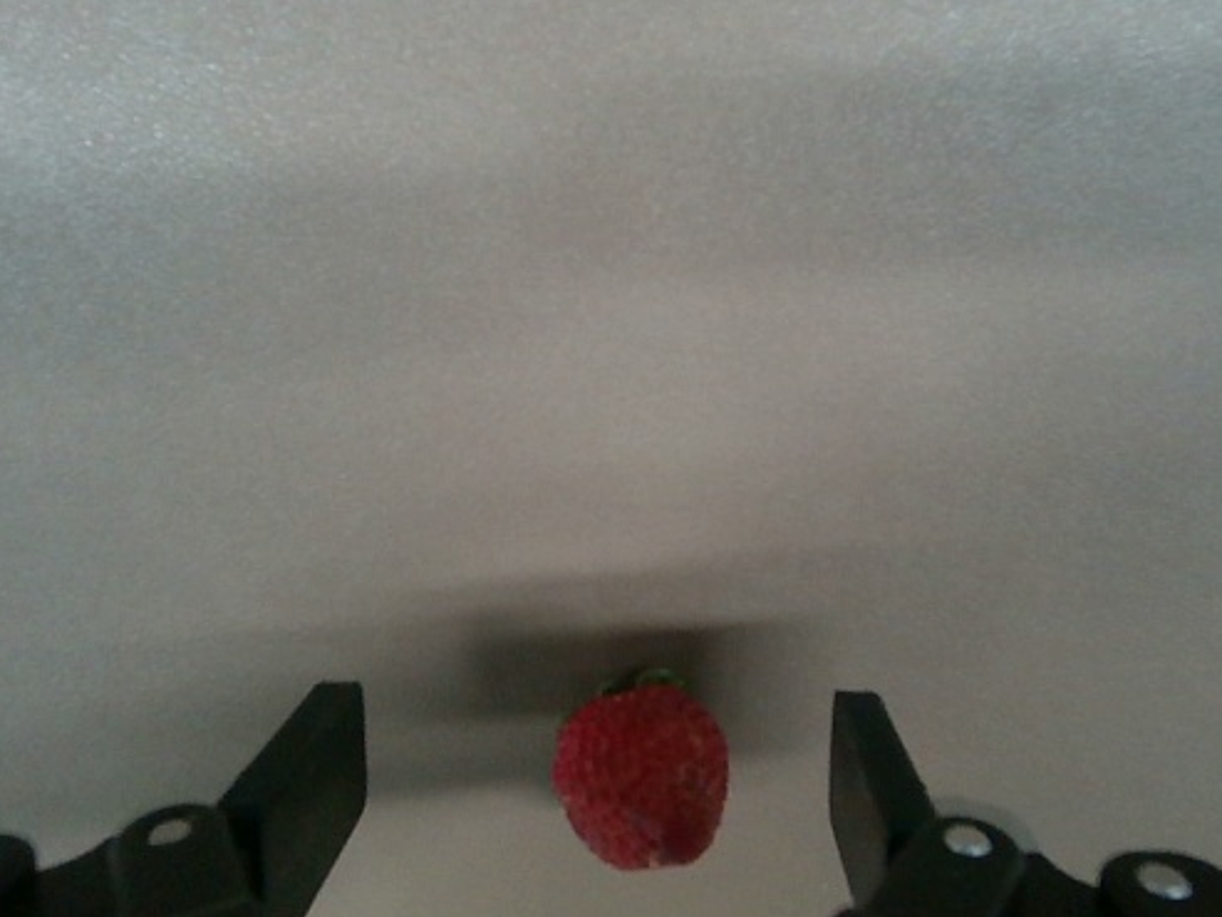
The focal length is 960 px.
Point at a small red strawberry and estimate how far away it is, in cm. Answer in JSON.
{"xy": [640, 754], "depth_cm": 15.4}
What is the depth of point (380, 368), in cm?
15.7
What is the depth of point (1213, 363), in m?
0.165
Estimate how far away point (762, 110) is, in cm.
15.0
